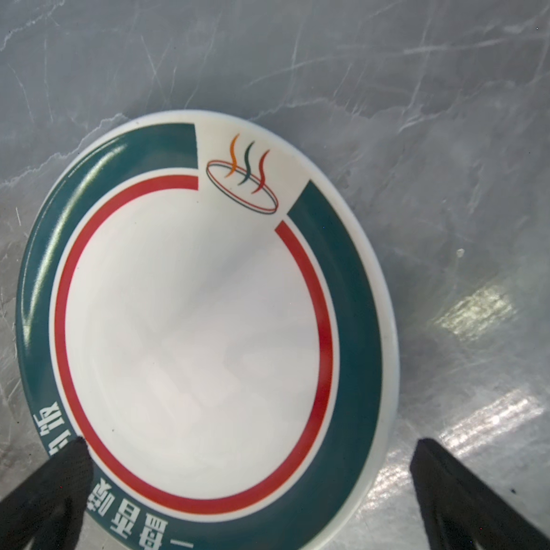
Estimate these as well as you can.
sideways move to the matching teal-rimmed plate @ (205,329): left by 2.3 cm
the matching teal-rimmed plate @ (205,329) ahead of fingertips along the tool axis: 6.6 cm
